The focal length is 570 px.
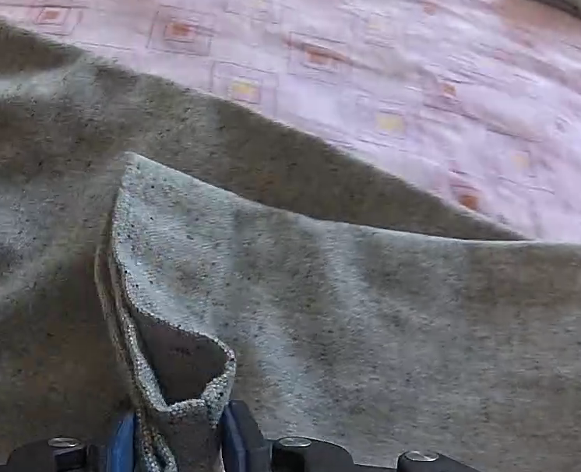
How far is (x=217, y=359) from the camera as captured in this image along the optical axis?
14.1 centimetres

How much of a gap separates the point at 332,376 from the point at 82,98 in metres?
0.17

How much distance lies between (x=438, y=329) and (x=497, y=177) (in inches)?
4.70

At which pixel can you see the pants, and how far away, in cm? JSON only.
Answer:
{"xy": [178, 378], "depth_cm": 14.2}

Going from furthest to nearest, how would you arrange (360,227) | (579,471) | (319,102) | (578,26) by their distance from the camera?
(578,26)
(319,102)
(360,227)
(579,471)

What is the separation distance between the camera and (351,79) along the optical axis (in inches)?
13.07

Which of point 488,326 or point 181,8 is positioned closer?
point 488,326

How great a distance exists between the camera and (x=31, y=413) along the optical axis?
0.632 ft

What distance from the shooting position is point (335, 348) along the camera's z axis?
22.0 centimetres

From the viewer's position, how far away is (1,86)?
247 millimetres

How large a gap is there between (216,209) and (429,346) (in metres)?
0.10

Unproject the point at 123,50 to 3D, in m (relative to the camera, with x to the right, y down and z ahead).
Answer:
(-0.092, -0.108, 0.311)

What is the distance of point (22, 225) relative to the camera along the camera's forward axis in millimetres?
228

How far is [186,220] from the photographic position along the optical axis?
0.743 feet

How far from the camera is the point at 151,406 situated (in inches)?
5.09

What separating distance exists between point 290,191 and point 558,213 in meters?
0.16

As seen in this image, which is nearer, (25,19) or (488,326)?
(488,326)

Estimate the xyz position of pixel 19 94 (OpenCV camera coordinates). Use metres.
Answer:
(-0.124, -0.069, 0.245)
